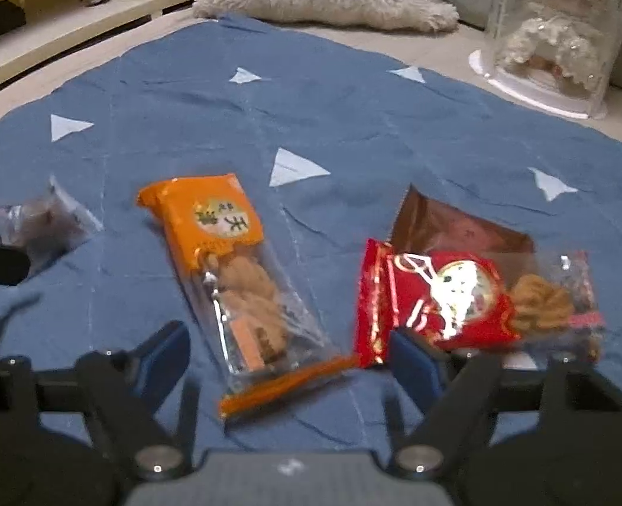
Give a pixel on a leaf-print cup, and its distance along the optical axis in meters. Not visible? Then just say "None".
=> None
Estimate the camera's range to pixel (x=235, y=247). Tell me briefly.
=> Somewhere near 0.192 m.
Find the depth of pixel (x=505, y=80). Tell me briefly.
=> About 0.449 m.
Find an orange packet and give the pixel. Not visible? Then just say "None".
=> (x=232, y=267)
